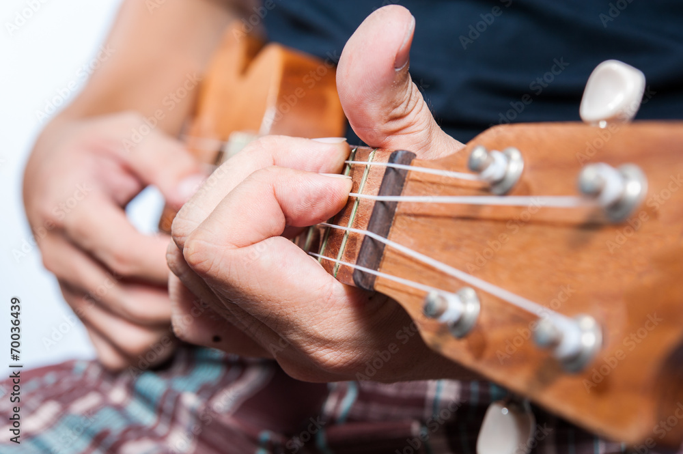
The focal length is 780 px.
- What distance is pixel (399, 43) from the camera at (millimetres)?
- Approx. 224 mm
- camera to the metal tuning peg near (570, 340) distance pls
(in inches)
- Approx. 7 in
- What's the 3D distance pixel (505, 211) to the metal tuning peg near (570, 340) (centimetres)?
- Approx. 4 cm
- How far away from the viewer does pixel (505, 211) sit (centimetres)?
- Approx. 20 cm
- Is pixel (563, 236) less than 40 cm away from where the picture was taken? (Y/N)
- Y
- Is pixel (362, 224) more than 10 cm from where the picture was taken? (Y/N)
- Y
